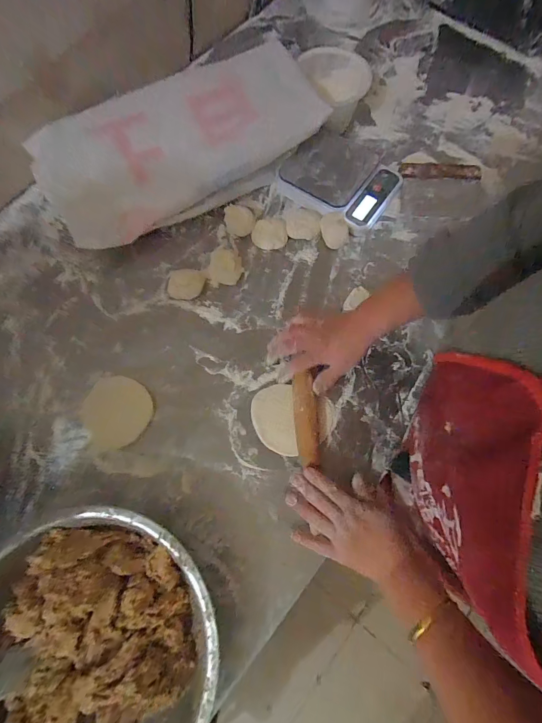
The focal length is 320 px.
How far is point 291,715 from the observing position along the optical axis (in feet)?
3.432

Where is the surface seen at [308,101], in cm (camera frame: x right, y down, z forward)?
(6.1, -42.5, 52.9)

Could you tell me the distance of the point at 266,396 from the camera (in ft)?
1.568

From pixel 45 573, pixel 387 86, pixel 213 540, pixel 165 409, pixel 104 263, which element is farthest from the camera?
pixel 387 86

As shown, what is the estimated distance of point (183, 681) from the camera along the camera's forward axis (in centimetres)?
36.4

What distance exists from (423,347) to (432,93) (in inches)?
21.26

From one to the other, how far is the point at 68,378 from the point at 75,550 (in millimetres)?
242

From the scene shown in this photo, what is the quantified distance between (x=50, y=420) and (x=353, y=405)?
0.453m

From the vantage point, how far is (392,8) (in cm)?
73.8

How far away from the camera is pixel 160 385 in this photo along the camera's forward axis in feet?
1.638

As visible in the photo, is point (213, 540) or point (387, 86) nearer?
point (213, 540)

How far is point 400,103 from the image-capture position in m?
0.640

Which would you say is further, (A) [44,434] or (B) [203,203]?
(B) [203,203]

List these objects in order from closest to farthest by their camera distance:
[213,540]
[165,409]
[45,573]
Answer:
[45,573], [213,540], [165,409]

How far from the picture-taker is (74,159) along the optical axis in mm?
510

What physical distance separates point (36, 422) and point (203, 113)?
557mm

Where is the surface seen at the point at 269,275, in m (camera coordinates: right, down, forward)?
(-0.003, -0.145, 0.548)

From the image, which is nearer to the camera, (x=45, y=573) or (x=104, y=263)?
(x=45, y=573)

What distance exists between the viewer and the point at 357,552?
15.20 inches

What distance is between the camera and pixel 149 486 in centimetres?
45.5

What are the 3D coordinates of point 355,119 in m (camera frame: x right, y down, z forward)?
(0.162, -0.465, 0.623)

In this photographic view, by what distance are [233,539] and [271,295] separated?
36.7 cm

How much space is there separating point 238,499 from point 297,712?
1127 mm
